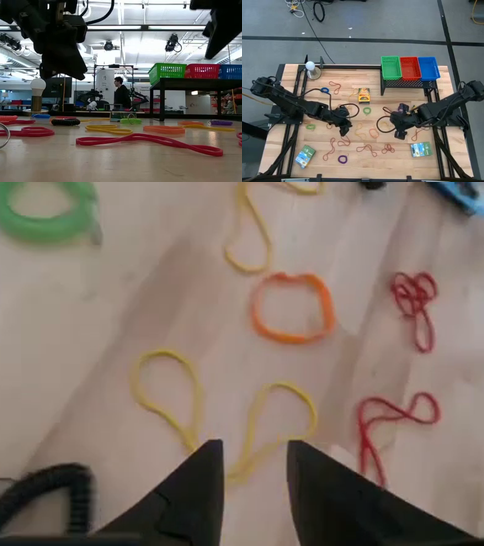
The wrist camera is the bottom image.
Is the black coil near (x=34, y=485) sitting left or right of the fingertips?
left
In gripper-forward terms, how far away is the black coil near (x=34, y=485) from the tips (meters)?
It's 0.039 m.
